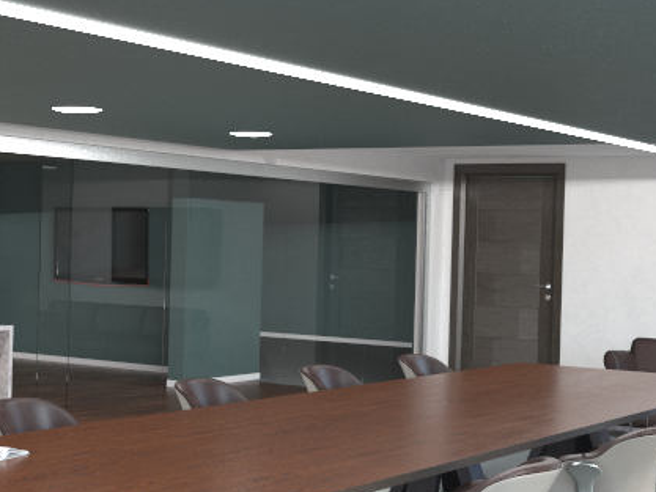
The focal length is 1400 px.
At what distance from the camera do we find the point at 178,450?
14.9 ft

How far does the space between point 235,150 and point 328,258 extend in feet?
5.88

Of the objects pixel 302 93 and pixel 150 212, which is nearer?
pixel 302 93

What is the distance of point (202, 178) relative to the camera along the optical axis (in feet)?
31.9

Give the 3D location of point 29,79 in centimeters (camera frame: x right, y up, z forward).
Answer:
(-121, 68, 558)

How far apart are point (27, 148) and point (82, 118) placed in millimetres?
851

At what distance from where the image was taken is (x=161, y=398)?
9368 millimetres

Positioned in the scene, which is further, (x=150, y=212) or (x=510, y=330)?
(x=510, y=330)

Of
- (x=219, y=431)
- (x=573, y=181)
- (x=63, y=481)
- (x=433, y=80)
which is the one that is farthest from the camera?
(x=573, y=181)

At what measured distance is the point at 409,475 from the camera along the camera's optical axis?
4315 mm

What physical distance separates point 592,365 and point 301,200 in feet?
10.1

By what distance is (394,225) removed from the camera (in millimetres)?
12236

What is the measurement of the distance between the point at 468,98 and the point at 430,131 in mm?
1781

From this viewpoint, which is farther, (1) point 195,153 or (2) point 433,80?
(1) point 195,153

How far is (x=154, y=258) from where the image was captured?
9.27 metres

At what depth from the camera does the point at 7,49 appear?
468 cm

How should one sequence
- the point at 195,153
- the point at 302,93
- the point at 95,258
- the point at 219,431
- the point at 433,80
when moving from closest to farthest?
the point at 219,431 → the point at 433,80 → the point at 302,93 → the point at 95,258 → the point at 195,153

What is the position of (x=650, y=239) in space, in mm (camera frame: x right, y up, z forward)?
(2653, 52, 11943)

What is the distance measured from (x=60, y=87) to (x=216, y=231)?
13.4ft

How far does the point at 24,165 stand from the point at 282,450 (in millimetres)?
11398

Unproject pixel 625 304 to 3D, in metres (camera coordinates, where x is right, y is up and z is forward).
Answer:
(2.47, -0.49, 12.04)

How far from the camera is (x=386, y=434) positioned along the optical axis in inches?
202

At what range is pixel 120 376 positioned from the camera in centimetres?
898
